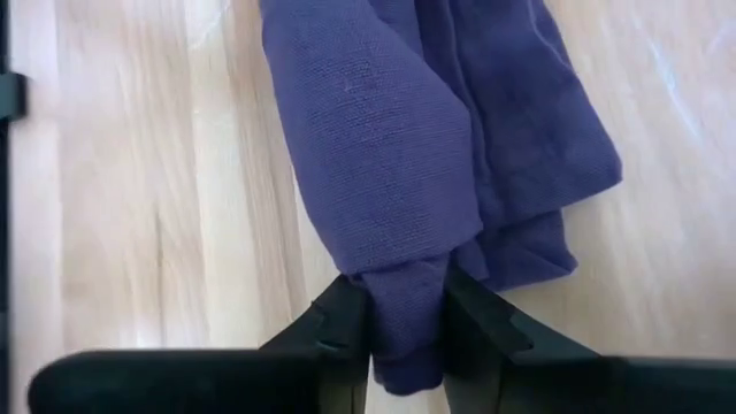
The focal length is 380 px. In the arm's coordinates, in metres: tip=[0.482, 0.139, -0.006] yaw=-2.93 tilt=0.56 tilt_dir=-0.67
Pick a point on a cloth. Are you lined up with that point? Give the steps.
Cloth: at (449, 142)
Where the gripper would land: (404, 272)
Error right in the picture ≈ 0.015 m
Error up in the picture ≈ 0.035 m
Picture right, in the arm's axes = (cos(yaw), sin(yaw)) = (cos(-2.93), sin(-2.93)) = (-0.978, -0.210)
Picture up, in the arm's axes = (-sin(yaw), cos(yaw)) = (0.210, -0.978)
Move = error right × picture right + error up × picture up = 0.015 × (-0.978, -0.210) + 0.035 × (0.210, -0.978) = (-0.007, -0.037) m
New position = tip + move = (0.482, 0.139) + (-0.007, -0.037) = (0.475, 0.102) m
Distance to move = √((-0.007)² + (-0.037)²) = 0.038 m
Lined up (within 0.02 m)? 0.038 ≥ 0.02, so no
